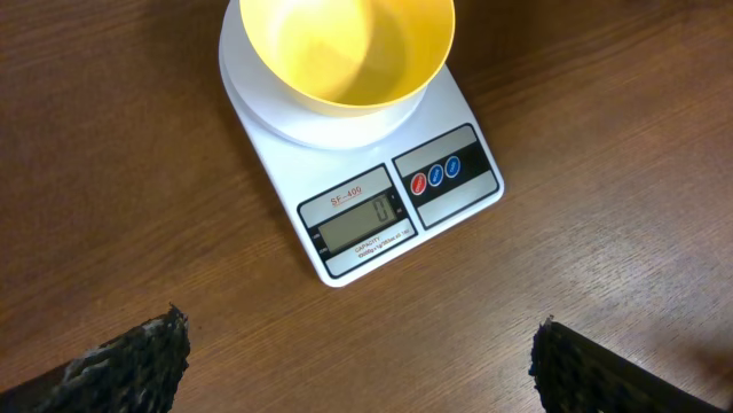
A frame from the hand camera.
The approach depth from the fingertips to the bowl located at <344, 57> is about 7.4 inches.
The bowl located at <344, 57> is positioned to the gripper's left.
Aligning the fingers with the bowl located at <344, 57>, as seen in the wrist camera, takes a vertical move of 2.1 inches up.
